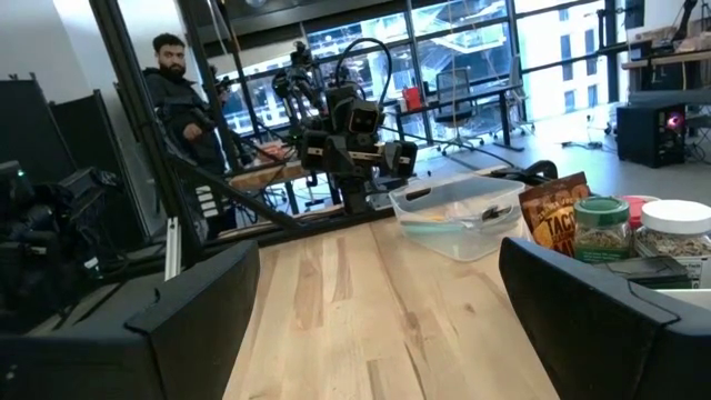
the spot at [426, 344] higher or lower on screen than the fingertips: Lower.
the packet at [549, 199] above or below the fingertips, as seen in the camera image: Above.
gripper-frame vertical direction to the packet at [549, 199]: Down.
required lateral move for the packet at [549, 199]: Right.
